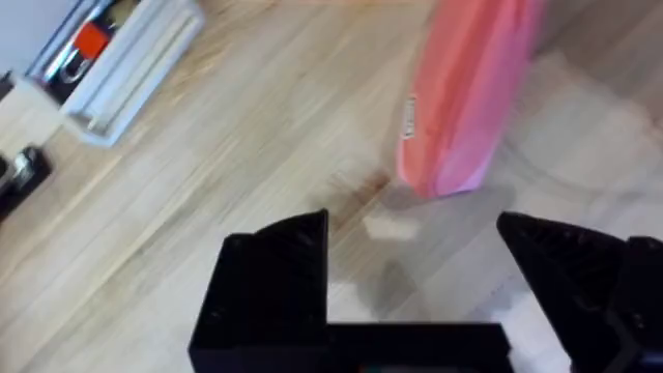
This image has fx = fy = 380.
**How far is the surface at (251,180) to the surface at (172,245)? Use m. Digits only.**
0.111

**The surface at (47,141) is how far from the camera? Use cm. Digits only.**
45.1

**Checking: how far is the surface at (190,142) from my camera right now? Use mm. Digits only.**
414

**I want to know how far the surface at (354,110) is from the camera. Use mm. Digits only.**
382

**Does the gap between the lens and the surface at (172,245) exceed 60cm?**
no

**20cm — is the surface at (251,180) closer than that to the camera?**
no

